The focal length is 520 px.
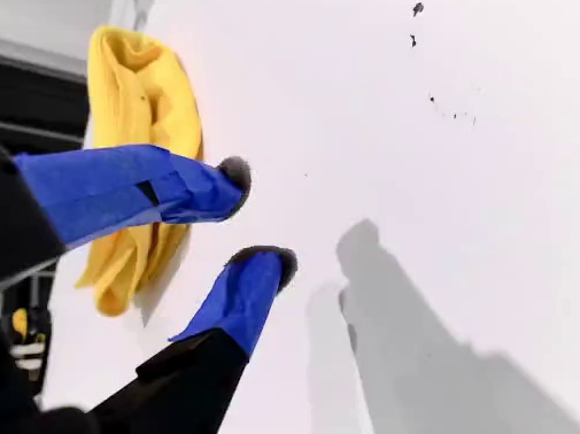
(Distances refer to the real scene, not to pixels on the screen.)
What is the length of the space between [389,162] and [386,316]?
0.140 ft

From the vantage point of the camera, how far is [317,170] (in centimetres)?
17.4

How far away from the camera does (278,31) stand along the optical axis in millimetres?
217

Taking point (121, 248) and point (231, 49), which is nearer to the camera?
point (231, 49)

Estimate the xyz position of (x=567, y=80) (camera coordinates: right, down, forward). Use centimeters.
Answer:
(5.7, -2.8, 10.4)

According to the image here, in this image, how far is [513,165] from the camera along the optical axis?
0.112 metres

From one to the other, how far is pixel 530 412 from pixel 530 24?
0.083 meters

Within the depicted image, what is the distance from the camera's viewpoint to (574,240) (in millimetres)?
98

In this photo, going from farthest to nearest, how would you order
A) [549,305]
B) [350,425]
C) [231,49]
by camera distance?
[231,49], [350,425], [549,305]

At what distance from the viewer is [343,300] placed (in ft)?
0.506

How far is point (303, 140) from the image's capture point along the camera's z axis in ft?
0.603

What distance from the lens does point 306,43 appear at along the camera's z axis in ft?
0.632

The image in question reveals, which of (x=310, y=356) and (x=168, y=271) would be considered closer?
(x=310, y=356)

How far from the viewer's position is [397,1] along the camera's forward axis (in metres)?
0.150

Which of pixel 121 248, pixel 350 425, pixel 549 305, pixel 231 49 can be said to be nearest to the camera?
pixel 549 305

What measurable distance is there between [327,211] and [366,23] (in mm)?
61

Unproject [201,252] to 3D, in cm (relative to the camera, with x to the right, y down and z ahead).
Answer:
(-4.4, 1.7, 26.1)

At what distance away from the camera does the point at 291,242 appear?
18.4 cm

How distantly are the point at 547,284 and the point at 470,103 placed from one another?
4.7 cm

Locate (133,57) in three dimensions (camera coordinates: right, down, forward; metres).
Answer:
(-0.113, -0.115, 0.381)

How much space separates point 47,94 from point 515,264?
2.747m

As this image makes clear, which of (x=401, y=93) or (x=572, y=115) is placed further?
(x=401, y=93)

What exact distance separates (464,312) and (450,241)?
0.017m
